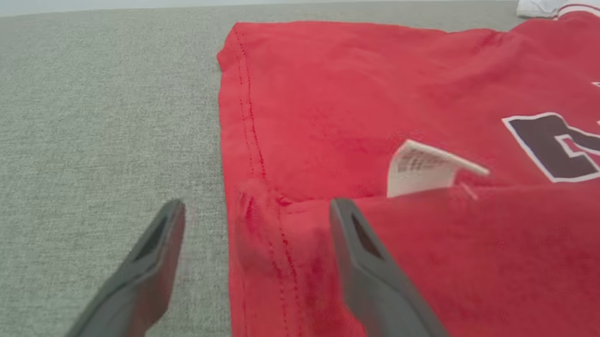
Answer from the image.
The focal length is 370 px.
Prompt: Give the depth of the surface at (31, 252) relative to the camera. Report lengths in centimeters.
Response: Estimated at 13.3 centimeters.

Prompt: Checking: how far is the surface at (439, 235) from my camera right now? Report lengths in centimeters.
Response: Roughly 13.2 centimeters from the viewpoint.

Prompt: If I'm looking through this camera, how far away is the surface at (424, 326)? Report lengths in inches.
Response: The camera is 2.8 inches from the surface at (424, 326).

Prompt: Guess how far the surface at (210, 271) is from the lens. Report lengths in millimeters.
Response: Around 135 millimeters.

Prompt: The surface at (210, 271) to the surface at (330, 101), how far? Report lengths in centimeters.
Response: My estimate is 11.1 centimeters.

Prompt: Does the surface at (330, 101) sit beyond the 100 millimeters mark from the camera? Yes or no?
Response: yes

